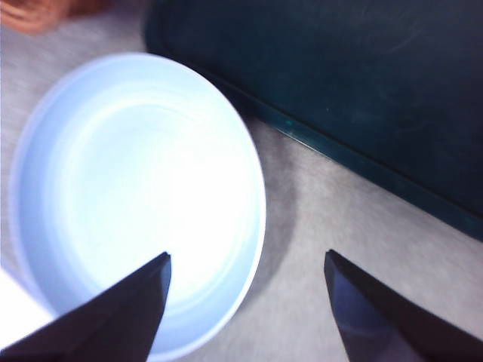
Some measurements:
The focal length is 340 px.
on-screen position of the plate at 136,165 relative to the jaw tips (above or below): above
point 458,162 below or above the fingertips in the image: above
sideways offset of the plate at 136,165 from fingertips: left by 8.3cm
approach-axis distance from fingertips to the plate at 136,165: 13.6cm
